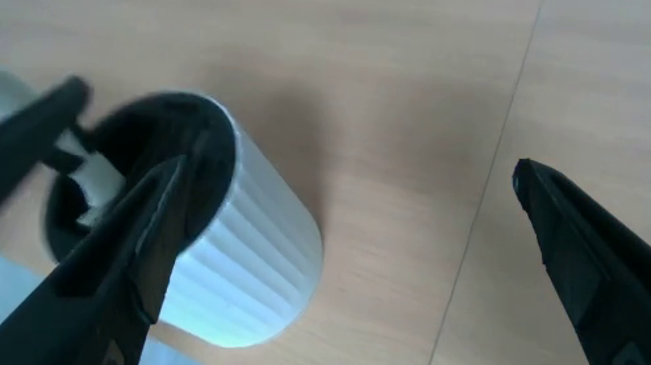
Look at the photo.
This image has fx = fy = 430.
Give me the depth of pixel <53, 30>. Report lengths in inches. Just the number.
29.2
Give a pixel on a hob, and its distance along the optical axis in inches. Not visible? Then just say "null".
null
